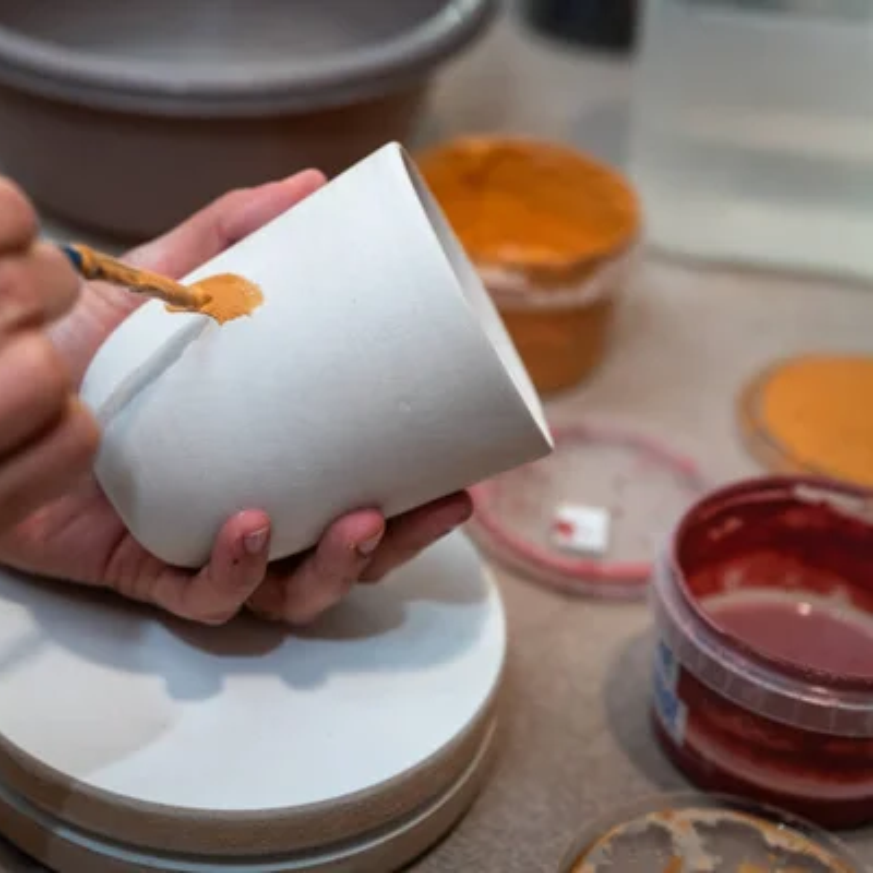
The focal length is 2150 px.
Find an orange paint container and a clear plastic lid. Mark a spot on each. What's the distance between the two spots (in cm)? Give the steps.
Orange paint container: pixel (542, 243), depth ≈ 80.9 cm
Clear plastic lid: pixel (588, 509), depth ≈ 71.3 cm
Offset in the image plane ≈ 9.7 cm
Depth offset = 80.9 - 71.3 = 9.6 cm
Straight-line distance = √(offset in the image plane² + depth offset²) = √(9.7² + 9.6²) = 13.6 cm
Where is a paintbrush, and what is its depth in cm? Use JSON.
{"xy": [73, 254], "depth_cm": 48.3}
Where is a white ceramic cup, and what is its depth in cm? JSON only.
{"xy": [317, 376], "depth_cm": 53.0}
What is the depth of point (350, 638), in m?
0.602
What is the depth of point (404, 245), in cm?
52.2
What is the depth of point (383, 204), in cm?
52.8
